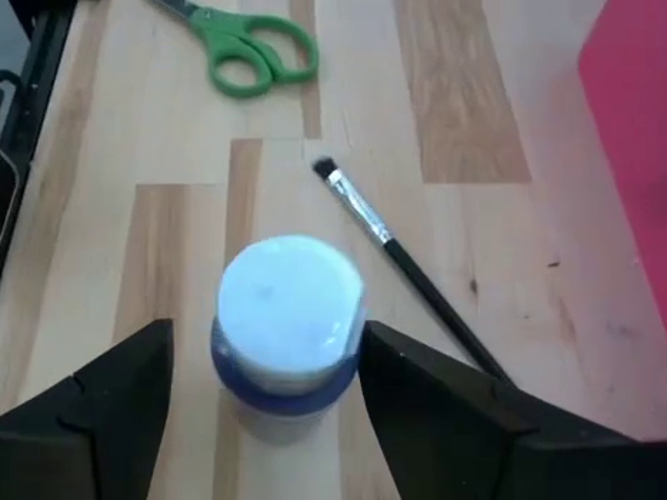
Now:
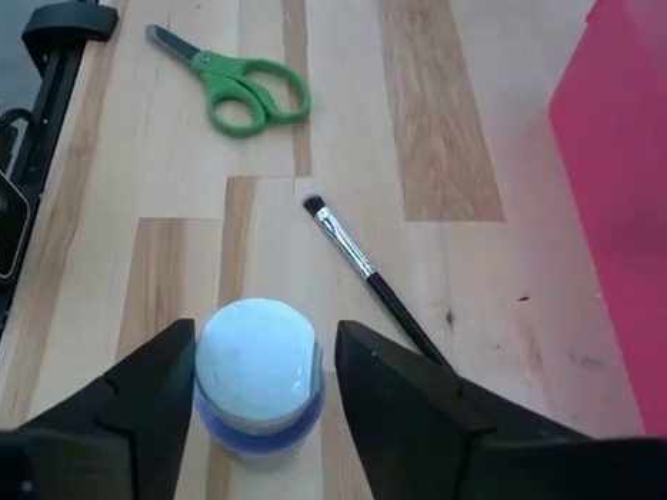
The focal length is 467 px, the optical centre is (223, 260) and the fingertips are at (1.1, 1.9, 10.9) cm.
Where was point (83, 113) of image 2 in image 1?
[75, 75]
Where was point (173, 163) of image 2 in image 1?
[173, 126]
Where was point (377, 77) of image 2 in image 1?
[390, 32]
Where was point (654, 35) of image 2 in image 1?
out of view
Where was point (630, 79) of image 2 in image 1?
out of view
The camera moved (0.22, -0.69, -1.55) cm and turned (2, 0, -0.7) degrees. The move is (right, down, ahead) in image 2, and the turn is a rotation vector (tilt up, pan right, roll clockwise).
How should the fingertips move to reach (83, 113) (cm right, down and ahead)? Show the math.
Same point in image 1: (75, 75)
Lens distortion: small
Without the rotation = (75, 75) rotated by (-2, 0, 0.7) degrees = (79, 92)
Shift in y = 92 - 113 = -21 px
Pixels from centre = 92 - 260 = -168 px
Depth = (focal length * move down - pixels from centre * move ahead) / shift = (467 * (-0.69) - (-168) * (-1.55)) / (-21) = (-322.23 - 260.4) / (-21) = -582.63 / (-21) = 27.7 cm
Right of the camera = (x - centre x) * depth / focal length = (83 - 223) * 27.7 / 467 = -8.3 cm
Down from the camera = (y - centre y) * depth / focal length = (113 - 260) * 27.7 / 467 = -8.7 cm
Offset = (right, down, depth) - fingertips = (-8.3, -8.7, 27.7) - (1.1, 1.9, 10.9) = (-9.4, -10.6, 16.8) cm
Between the fingers? no
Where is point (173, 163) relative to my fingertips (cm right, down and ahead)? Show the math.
Same point in image 1: (173, 126)
Lens distortion: small
Without the rotation = (173, 126) rotated by (-2, 0, 0.7) degrees = (175, 143)
Shift in y = 143 - 163 = -20 px
Pixels from centre = 143 - 260 = -117 px
Depth = (focal length * move down - pixels from centre * move ahead) / shift = (467 * (-0.69) - (-117) * (-1.55)) / (-20) = (-322.23 - 181.35) / (-20) = -503.58 / (-20) = 25.2 cm
Right of the camera = (x - centre x) * depth / focal length = (173 - 223) * 25.2 / 467 = -2.7 cm
Down from the camera = (y - centre y) * depth / focal length = (163 - 260) * 25.2 / 467 = -5.2 cm
Offset = (right, down, depth) - fingertips = (-2.7, -5.2, 25.2) - (1.1, 1.9, 10.9) = (-3.8, -7.1, 14.3) cm
Between the fingers? no
